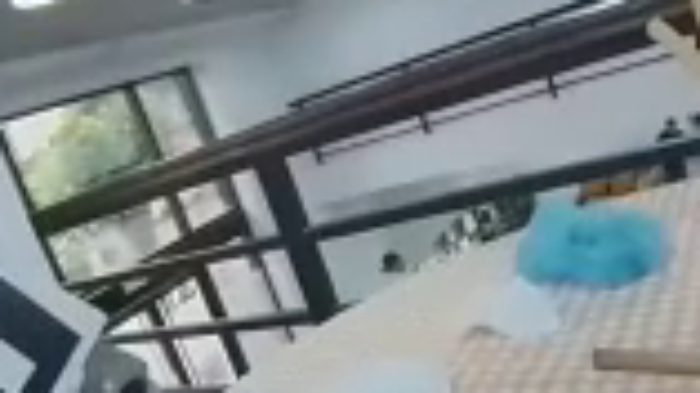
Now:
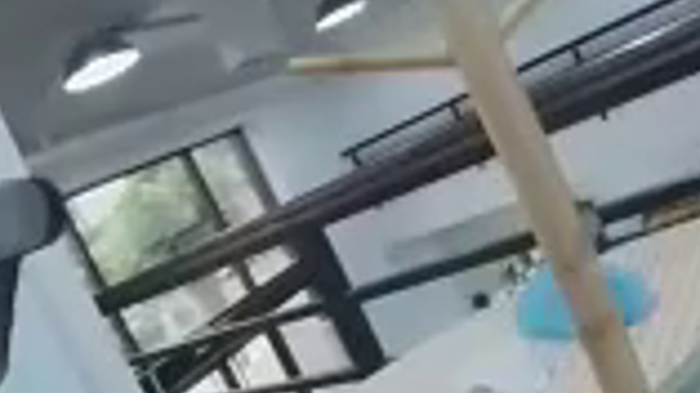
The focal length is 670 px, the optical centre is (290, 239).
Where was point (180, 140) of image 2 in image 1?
[125, 73]
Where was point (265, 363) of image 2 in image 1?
[192, 304]
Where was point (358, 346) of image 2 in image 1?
[311, 287]
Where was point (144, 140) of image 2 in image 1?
[88, 69]
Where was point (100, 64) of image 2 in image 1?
out of view
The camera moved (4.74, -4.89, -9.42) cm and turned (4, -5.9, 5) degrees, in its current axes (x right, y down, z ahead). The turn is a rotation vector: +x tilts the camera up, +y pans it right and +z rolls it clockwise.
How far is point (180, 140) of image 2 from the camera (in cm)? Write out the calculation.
Match in image 1: (125, 73)
Lens distortion: small
Corrected for the turn = (125, 73) rotated by (-4, 5.9, -5) degrees = (187, 136)
Shift in x = 187 - 180 = 7 px, too small to triangulate
Estimated depth: about 672.9 cm
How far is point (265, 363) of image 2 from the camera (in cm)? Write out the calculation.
Match in image 1: (192, 304)
Lens distortion: small
Corrected for the turn = (192, 304) rotated by (-4, 5.9, -5) degrees = (269, 356)
Shift in y = 356 - 363 = -7 px, too small to triangulate
Estimated depth: about 743.6 cm
